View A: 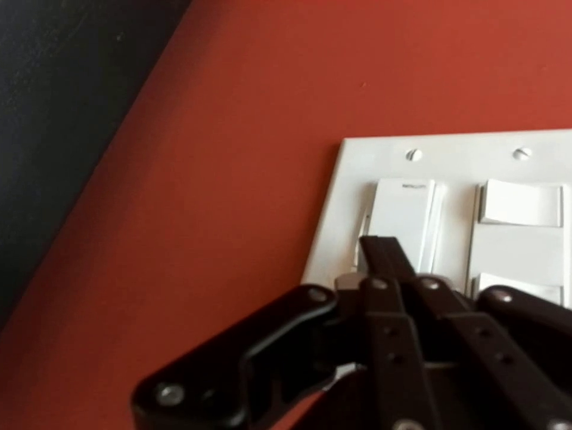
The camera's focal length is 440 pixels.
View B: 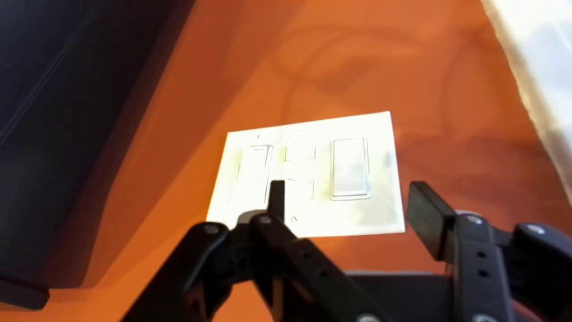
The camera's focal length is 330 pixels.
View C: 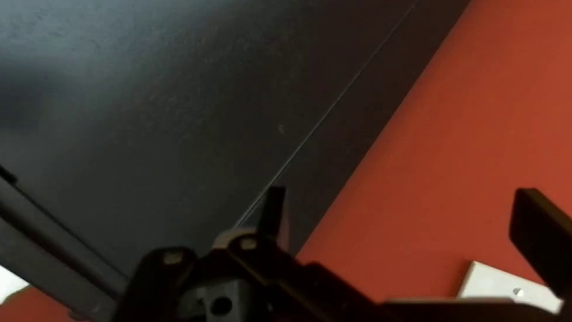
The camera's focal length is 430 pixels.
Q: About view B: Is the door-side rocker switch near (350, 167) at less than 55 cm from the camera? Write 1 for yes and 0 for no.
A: 1
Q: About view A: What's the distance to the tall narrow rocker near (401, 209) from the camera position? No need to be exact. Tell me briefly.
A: About 18 cm from the camera.
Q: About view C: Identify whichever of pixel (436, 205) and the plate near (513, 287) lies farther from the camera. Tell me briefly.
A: Pixel (436, 205) is further.
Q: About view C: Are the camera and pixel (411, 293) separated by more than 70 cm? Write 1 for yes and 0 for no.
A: 0
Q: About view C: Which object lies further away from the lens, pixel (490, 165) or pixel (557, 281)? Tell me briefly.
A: Pixel (490, 165) sits farther back.
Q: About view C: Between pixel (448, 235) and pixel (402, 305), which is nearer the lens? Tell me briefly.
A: Pixel (402, 305) is closer.
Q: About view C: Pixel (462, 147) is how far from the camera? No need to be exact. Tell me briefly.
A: About 40 cm.
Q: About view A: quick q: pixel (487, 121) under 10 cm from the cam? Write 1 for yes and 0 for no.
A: 0
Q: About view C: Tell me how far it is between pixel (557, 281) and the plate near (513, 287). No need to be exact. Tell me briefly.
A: ~21 cm
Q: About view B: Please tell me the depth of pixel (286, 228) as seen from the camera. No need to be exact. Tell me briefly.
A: 12 cm, roughly.
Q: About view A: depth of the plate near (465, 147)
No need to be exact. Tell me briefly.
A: Depth: 18 cm.
